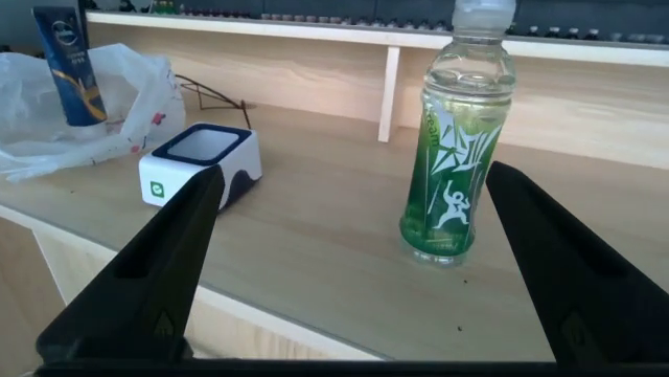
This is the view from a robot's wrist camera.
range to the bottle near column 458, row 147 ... 251 mm.
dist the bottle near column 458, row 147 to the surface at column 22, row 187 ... 512 mm.
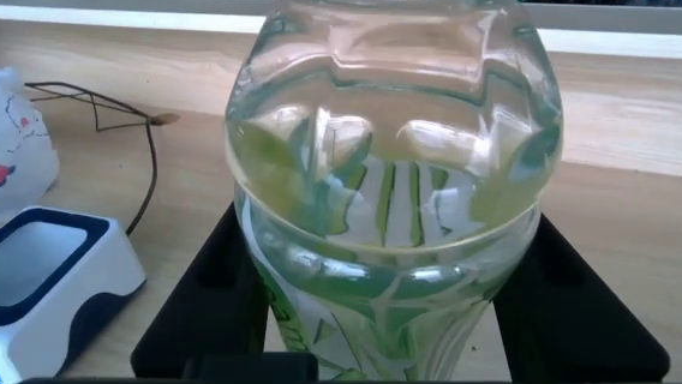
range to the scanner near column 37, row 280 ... 253 mm.
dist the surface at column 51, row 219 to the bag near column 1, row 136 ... 189 mm.
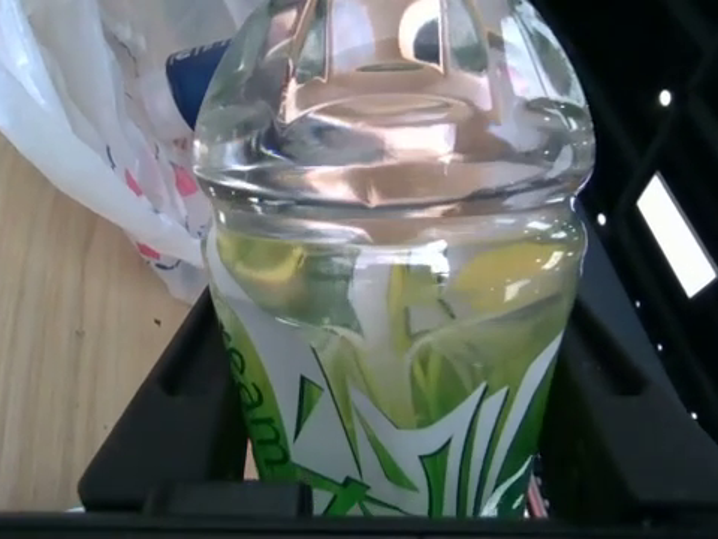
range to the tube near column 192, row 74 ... 298 mm.
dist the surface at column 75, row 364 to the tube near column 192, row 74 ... 191 mm.
